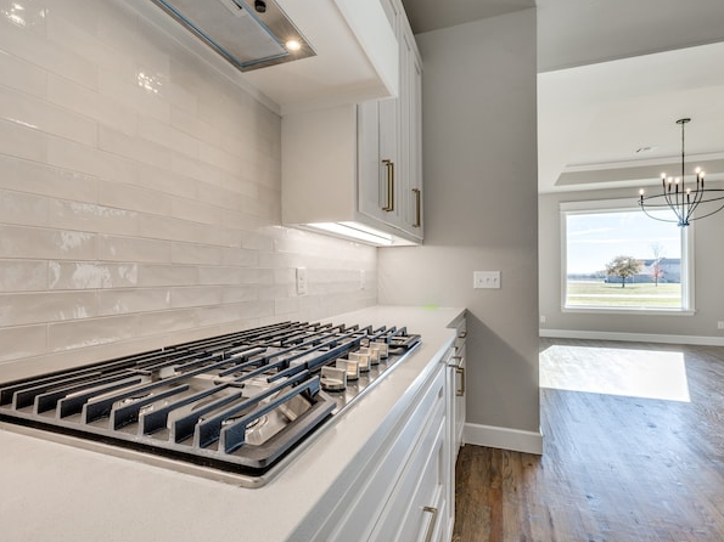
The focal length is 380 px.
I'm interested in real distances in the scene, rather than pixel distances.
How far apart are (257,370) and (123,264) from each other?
0.47 metres

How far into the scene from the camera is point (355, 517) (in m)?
0.50

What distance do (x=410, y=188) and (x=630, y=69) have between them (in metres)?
2.20

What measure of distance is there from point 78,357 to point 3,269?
0.23 metres

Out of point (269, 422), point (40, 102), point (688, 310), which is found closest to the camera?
point (269, 422)

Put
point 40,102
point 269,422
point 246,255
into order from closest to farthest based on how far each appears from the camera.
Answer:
point 269,422, point 40,102, point 246,255

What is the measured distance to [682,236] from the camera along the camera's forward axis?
601 centimetres

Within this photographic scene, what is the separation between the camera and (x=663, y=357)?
495 centimetres

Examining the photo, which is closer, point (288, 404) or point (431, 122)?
point (288, 404)

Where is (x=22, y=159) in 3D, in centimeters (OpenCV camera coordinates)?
(-66, -21, 73)

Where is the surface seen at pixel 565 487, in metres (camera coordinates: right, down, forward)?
(1.02, 1.10, 1.91)

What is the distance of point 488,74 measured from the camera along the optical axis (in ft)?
8.03

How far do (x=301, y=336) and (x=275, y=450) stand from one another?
0.74 m

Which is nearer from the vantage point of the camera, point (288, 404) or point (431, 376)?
point (288, 404)

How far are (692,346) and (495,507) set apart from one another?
18.9 ft

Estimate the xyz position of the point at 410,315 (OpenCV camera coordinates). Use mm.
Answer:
(264, 243, 2070)

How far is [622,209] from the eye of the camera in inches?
246

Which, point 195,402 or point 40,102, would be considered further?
point 40,102

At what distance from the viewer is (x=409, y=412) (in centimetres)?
80

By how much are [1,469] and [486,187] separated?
247cm

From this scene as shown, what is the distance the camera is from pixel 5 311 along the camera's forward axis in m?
0.69

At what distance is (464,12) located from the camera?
93.2 inches

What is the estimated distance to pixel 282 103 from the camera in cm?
150
